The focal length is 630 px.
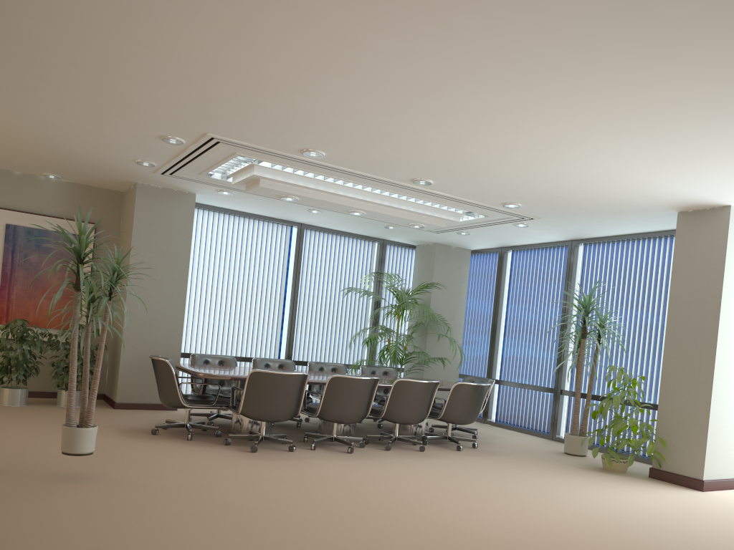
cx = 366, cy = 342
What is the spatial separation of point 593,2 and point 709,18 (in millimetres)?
601

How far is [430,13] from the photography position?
339cm

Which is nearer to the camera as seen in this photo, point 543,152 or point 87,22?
point 87,22

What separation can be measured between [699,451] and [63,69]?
693 cm

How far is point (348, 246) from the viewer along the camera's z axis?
10973mm

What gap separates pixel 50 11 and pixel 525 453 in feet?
22.0

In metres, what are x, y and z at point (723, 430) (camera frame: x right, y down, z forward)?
(3.86, 0.95, 6.84)

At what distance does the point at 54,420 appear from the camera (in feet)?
23.4

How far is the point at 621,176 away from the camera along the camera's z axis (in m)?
6.02

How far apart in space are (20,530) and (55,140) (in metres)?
4.66

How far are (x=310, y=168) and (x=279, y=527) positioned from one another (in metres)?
4.14

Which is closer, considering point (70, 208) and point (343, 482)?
point (343, 482)

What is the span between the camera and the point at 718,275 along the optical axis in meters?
6.72

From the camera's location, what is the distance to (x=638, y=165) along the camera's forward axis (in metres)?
5.64

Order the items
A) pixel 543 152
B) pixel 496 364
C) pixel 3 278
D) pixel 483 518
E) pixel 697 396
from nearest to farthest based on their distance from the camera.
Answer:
1. pixel 483 518
2. pixel 543 152
3. pixel 697 396
4. pixel 3 278
5. pixel 496 364

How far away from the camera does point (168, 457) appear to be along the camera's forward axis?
5.83 meters

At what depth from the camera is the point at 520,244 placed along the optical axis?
10.4 meters

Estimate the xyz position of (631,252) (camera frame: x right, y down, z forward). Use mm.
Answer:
(3686, -1253, 8820)

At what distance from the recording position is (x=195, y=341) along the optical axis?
9710 millimetres

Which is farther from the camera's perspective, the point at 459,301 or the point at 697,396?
the point at 459,301

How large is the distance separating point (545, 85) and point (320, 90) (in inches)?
62.3

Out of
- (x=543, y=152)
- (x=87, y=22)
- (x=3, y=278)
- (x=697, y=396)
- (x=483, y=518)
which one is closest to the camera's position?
(x=87, y=22)

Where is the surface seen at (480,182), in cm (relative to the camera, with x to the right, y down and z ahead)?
(121, -170, 675)
